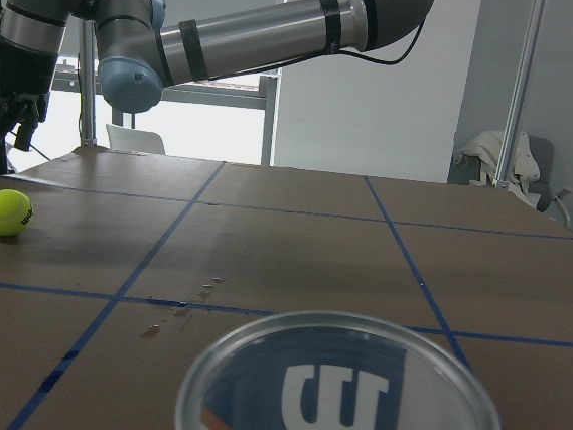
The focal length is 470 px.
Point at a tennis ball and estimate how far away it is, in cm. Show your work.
Position in the image: (5, 213)
Edges: (6, 189), (6, 235)
Apparent size = 235 - 189 = 46 px
Physical size: about 6.7 cm
Depth = focal length * physical size / apparent size = 470 * 6.7 / 46 = 68.5 cm
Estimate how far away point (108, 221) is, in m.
0.80
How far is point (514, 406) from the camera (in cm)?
44.4
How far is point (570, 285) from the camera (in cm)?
73.4
